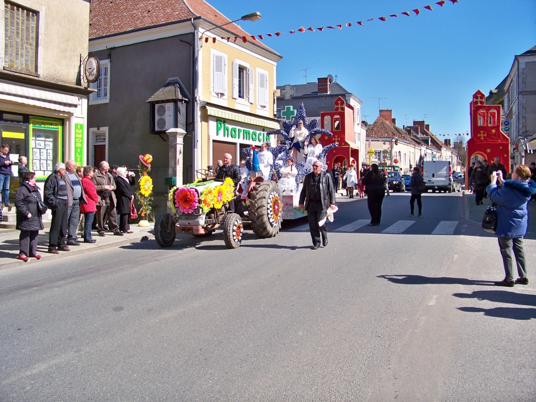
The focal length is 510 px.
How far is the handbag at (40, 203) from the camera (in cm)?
912.0
